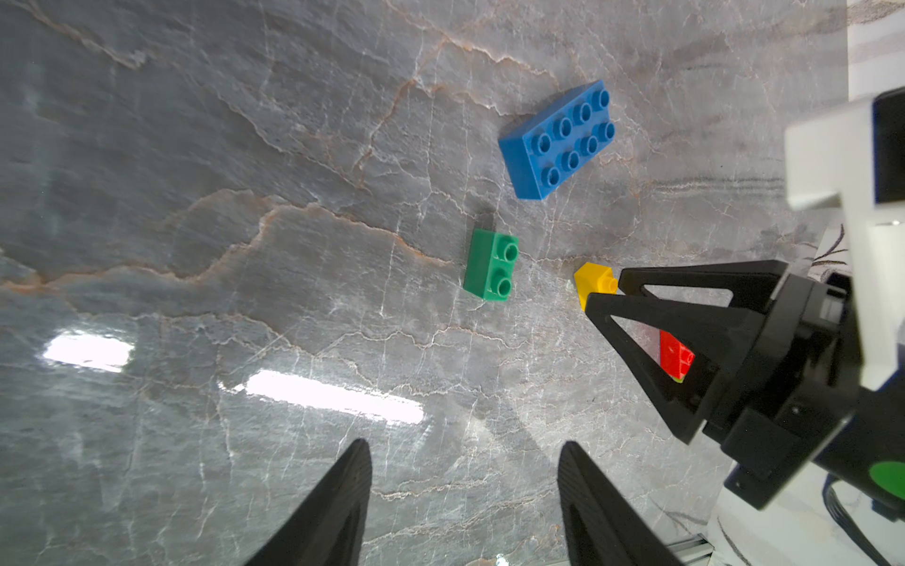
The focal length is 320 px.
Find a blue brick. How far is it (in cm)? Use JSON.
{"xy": [548, 148], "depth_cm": 15.2}
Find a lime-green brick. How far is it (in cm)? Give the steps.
Position in the image: (495, 248)
Opposite edges: (484, 299), (497, 233)
Span in the image = √((497 - 484)² + (299 - 233)²) = 67 px
Physical span ≈ 3.1 cm
Distance = focal length · physical span / span in the image = 320 · 3.1 / 67 = 14.8 cm
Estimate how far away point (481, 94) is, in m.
0.15
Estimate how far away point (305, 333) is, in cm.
13.1
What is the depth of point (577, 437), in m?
0.27
